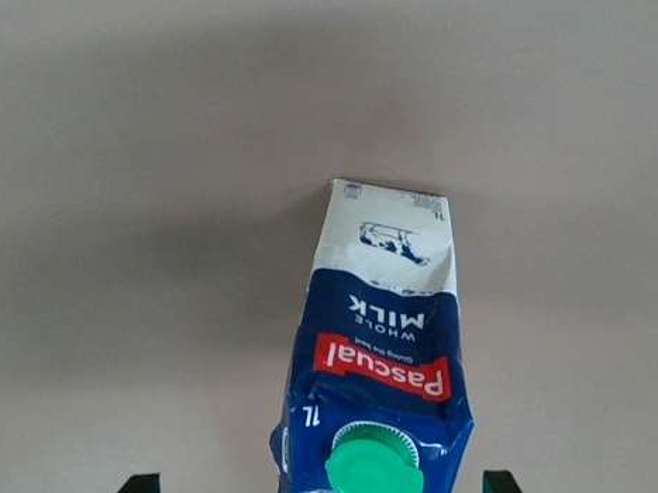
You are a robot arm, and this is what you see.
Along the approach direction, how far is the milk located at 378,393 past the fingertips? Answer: 0.041 m more.
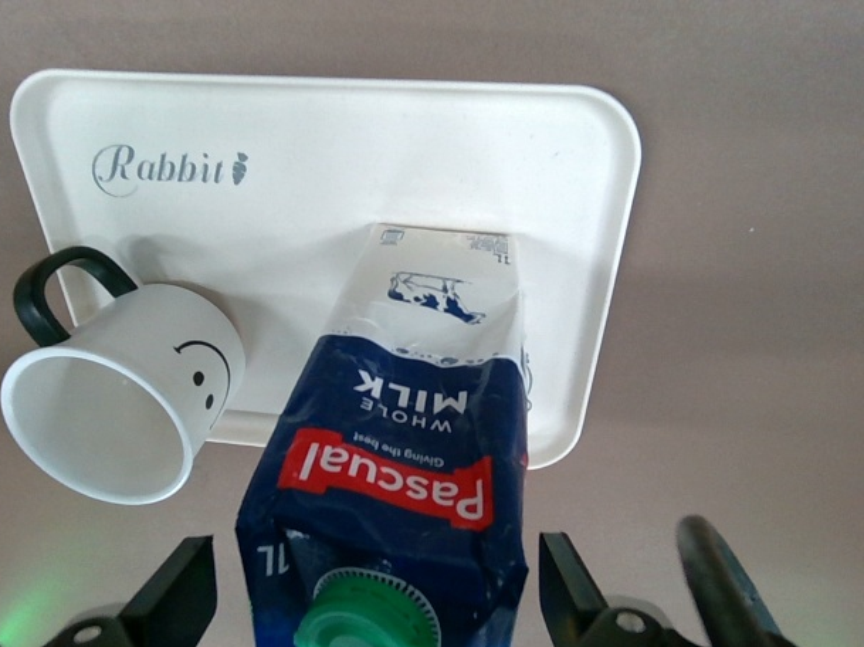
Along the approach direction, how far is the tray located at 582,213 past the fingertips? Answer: 0.120 m more.
